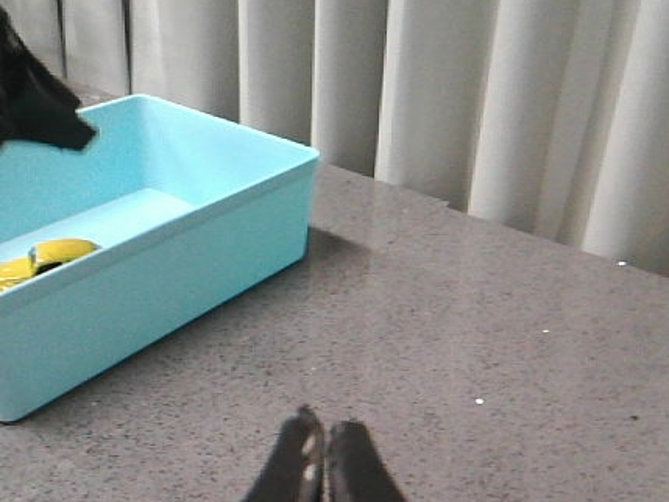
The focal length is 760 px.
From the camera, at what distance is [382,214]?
77.1 centimetres

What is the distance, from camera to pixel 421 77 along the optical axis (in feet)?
2.401

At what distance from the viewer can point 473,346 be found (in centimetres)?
57.5

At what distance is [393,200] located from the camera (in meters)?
0.798

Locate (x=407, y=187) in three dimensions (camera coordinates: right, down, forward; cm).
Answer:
(7.7, -6.7, 80.7)

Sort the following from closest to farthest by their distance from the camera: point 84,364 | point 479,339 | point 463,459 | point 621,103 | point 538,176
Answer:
point 463,459 → point 84,364 → point 479,339 → point 621,103 → point 538,176

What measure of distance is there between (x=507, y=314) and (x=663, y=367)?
0.120 meters

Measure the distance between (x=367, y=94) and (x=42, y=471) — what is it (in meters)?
0.500

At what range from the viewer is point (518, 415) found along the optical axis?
50.9 cm

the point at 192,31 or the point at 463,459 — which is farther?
the point at 192,31

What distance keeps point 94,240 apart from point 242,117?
0.269 meters

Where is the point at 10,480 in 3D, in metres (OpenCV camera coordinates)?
(-0.190, 0.135, 0.448)

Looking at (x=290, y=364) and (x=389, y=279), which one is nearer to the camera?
(x=290, y=364)

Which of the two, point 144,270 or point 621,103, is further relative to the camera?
point 621,103

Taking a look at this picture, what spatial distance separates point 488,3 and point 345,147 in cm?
21.8

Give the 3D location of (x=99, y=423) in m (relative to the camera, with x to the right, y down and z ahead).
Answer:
(-0.152, 0.111, 0.492)

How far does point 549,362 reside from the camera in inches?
22.12

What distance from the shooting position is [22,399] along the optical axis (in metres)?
0.488

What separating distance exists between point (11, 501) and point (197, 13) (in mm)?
621

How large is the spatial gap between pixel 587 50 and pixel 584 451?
349 mm

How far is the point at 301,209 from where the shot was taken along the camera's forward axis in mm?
646

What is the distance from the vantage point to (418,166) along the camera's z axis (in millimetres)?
781

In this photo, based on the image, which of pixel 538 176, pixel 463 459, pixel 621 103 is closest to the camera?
pixel 463 459
